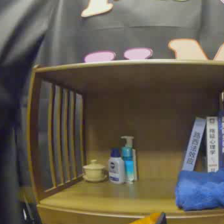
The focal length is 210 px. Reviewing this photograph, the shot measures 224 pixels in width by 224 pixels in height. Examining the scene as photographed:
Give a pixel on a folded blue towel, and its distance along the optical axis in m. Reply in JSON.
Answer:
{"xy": [210, 190], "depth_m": 0.390}

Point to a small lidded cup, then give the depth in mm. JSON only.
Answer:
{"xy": [95, 171], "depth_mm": 738}

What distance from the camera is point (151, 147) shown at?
2.587 ft

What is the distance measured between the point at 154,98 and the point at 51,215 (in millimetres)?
587

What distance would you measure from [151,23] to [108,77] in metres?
0.478

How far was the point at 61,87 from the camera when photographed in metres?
0.709

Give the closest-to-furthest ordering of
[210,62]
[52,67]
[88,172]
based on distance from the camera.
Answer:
[210,62] < [52,67] < [88,172]

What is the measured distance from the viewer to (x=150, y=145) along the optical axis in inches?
31.10

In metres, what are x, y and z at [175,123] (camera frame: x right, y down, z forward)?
(0.236, 0.050, 0.773)

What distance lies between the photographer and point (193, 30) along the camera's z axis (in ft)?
2.777

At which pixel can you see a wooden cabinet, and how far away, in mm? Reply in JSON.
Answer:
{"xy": [140, 86], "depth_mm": 723}

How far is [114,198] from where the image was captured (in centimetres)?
54.5

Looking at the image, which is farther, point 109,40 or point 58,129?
point 109,40

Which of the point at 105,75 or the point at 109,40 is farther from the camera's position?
the point at 109,40

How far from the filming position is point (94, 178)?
737 millimetres

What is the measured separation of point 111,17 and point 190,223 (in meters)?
0.999

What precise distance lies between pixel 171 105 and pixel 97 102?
29.8 cm

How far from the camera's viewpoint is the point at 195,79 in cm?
57.5

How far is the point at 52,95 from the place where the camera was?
2.122 ft

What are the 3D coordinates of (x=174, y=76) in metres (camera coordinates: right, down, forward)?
(0.166, -0.114, 0.565)

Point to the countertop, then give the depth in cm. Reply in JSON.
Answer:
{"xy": [102, 197], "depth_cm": 56.5}
